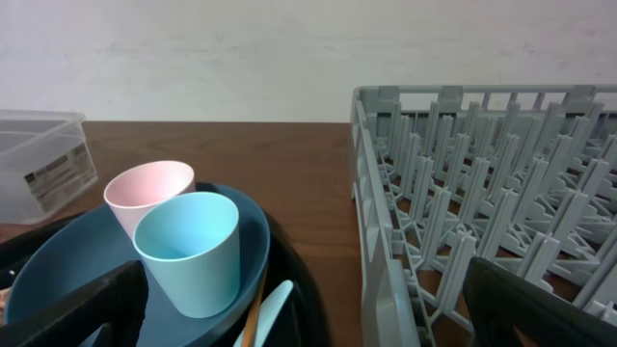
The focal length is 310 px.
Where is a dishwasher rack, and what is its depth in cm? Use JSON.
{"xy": [497, 167], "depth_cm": 34.9}
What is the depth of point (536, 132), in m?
0.390
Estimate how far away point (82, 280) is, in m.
0.277
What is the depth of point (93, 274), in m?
0.286
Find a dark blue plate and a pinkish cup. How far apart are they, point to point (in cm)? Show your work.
Dark blue plate: at (89, 249), depth ≈ 29.5 cm
Pinkish cup: at (152, 182), depth ≈ 30.8 cm
Offset across the image ≈ 8.4 cm
Depth offset = 30.8 - 29.5 = 1.3 cm
Distance = √(offset across the image² + depth offset²) = √(8.4² + 1.3²) = 8.5 cm
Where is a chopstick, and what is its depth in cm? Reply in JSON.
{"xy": [254, 313], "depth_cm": 23.6}
